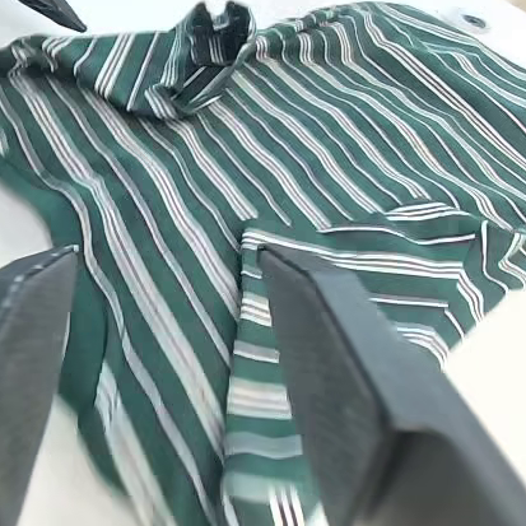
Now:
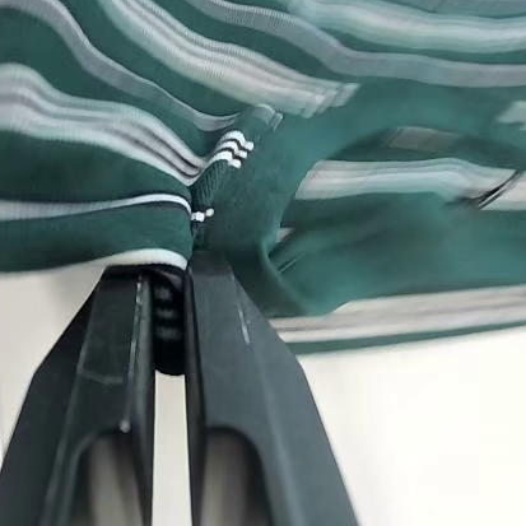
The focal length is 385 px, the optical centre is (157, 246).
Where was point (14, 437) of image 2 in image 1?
on the gripper
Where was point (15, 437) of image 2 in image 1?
on the gripper
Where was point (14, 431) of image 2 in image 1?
on the gripper
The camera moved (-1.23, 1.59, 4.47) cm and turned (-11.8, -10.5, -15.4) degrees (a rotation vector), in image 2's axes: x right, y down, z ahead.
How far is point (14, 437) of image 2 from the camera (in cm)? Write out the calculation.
Same point in image 1: it moves with the camera, so can't triangulate
Estimated depth ~ 5.4 cm
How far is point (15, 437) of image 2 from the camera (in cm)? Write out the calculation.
Same point in image 1: it moves with the camera, so can't triangulate
Estimated depth ~ 5.4 cm
